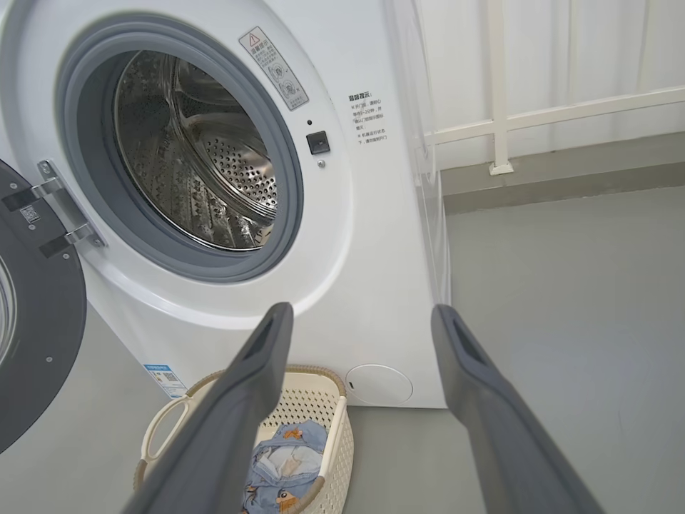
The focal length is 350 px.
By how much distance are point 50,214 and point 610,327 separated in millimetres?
890

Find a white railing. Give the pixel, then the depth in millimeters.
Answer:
(609, 103), 922 millimeters

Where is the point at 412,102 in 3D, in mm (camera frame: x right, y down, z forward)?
(70, -156, 351)

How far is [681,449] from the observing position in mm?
408

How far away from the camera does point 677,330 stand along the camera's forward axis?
21.33 inches

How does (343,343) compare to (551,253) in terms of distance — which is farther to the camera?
(551,253)

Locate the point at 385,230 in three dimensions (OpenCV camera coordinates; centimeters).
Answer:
(4.7, -2.9, 38.8)

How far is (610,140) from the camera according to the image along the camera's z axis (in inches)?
40.30

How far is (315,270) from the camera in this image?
464 millimetres

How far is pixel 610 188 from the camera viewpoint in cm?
93.4

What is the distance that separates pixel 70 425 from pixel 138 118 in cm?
70.2

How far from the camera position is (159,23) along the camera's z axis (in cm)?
33.9

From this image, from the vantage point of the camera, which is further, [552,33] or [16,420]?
[552,33]

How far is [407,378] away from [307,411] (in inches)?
7.38

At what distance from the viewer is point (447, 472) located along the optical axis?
1.563 feet

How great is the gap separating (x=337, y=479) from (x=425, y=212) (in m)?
0.34

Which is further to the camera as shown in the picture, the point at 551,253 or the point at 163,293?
the point at 551,253

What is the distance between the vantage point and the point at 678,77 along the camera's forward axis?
873 mm
